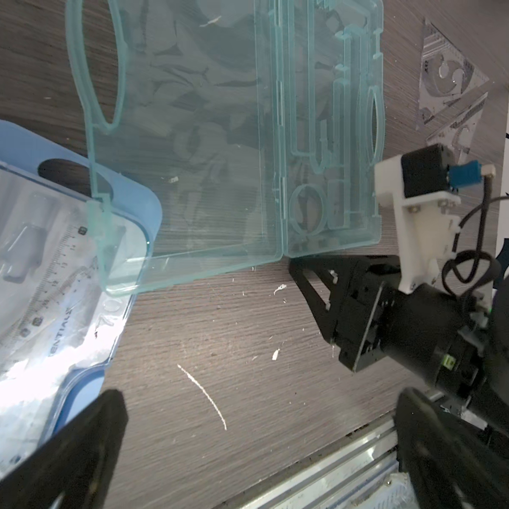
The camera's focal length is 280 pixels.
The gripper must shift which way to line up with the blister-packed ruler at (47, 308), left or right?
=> Left, no doubt.
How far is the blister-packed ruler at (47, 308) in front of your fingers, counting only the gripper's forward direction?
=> Looks like 60mm.
